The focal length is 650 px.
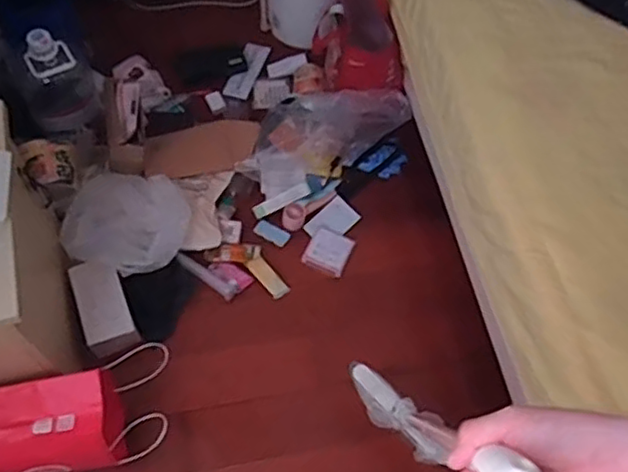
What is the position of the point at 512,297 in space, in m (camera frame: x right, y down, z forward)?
(0.352, 0.109, 1.149)

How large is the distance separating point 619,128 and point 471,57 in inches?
12.42

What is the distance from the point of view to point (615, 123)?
1.243 meters

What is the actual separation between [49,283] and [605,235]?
1058mm

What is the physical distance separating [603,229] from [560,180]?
11.7cm

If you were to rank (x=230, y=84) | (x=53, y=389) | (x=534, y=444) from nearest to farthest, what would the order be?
1. (x=534, y=444)
2. (x=53, y=389)
3. (x=230, y=84)

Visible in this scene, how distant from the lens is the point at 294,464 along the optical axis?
52.99 inches

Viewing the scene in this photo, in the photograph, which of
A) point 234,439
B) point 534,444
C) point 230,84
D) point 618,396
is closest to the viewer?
point 534,444

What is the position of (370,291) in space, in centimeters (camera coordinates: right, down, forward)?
(13.2, 13.0, 151.7)

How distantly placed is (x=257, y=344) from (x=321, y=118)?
581mm

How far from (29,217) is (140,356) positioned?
35.5 centimetres

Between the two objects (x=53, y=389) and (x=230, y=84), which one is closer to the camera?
(x=53, y=389)

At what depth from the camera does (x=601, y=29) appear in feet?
4.445

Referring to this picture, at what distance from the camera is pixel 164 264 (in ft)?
4.691

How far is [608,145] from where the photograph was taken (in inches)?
47.88

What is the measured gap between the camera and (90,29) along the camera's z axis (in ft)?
6.168

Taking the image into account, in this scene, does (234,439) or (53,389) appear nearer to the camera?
(53,389)

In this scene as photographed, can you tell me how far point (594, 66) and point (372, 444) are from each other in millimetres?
890

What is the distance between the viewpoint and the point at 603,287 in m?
1.060

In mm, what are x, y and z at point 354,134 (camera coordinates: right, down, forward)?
(103, -259, 1652)

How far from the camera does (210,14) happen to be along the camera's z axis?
1.899m

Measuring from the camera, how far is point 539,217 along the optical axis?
3.712 feet

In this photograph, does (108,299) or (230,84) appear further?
(230,84)
